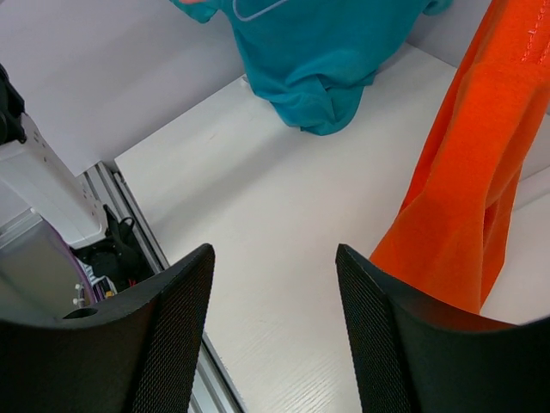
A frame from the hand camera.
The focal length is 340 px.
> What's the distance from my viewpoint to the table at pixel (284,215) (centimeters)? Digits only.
61.0
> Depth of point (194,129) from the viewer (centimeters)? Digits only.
77.6
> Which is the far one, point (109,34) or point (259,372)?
point (109,34)
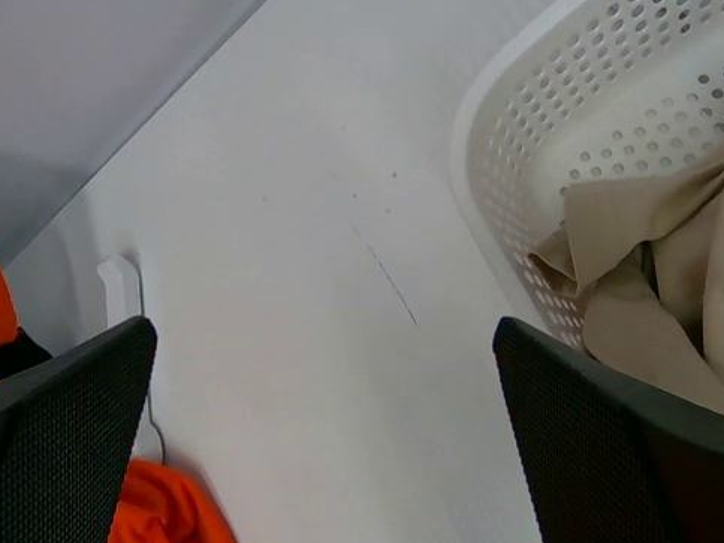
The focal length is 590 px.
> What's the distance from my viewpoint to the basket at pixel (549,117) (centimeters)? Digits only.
34.9
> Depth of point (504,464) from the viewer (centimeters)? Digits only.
36.1
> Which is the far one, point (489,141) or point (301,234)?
point (301,234)
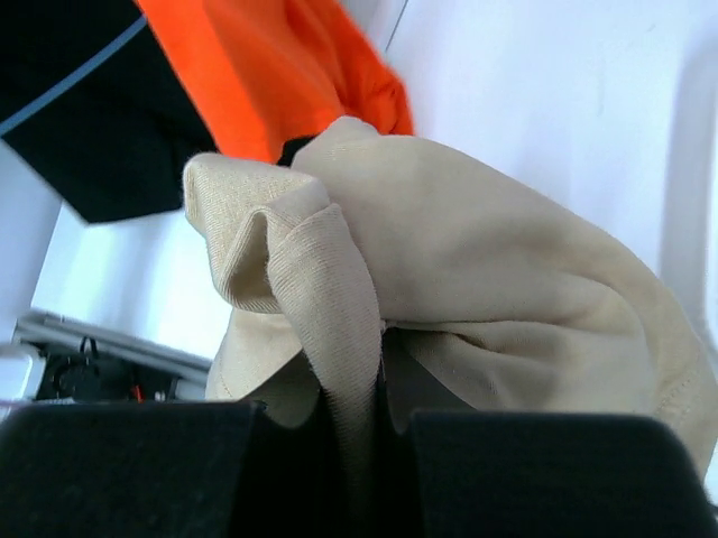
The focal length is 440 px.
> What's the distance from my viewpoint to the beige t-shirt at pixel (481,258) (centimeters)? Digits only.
14.7
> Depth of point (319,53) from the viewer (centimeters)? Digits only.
50.8
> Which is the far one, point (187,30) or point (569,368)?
point (187,30)
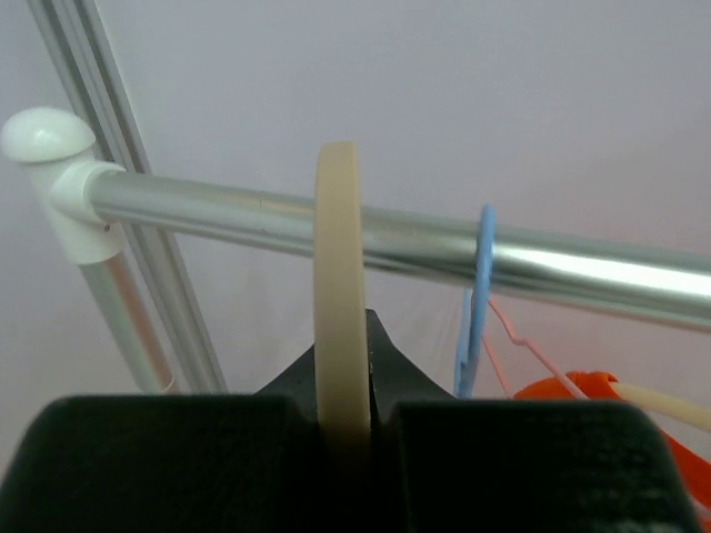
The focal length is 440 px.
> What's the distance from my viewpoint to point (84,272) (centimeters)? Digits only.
20.1
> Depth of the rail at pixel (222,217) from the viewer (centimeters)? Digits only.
14.9
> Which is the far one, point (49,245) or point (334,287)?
point (49,245)
